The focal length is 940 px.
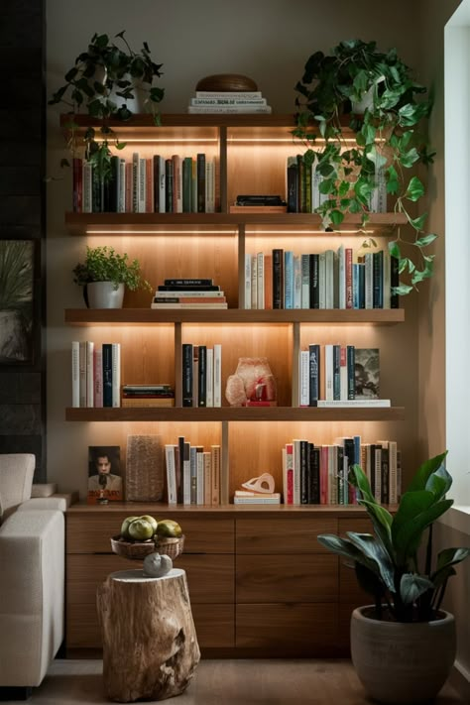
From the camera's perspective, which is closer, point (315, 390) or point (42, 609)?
point (42, 609)

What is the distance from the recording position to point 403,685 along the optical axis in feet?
10.6

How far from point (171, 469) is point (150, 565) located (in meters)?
0.68

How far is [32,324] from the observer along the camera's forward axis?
4152mm

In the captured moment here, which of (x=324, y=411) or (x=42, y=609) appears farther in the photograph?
(x=324, y=411)

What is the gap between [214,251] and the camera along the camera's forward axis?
14.1 ft

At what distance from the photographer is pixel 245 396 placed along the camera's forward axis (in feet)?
13.5

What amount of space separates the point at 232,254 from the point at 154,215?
47 centimetres

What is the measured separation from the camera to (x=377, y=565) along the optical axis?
10.9 ft

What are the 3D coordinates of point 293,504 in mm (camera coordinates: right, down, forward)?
(253, 651, 4043)

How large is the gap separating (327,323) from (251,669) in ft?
4.87

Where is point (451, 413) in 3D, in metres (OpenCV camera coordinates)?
(0.86, 0.24, 3.74)

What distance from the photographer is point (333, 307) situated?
4062 mm

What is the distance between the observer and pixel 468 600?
3.44 m

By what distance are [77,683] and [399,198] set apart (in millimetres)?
2307

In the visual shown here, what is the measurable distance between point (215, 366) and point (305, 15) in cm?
167

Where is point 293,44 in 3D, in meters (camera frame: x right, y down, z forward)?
(0.26, -1.40, 4.29)

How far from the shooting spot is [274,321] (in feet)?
13.1

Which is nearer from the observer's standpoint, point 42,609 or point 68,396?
point 42,609

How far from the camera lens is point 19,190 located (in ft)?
13.7

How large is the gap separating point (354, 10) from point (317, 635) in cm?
276
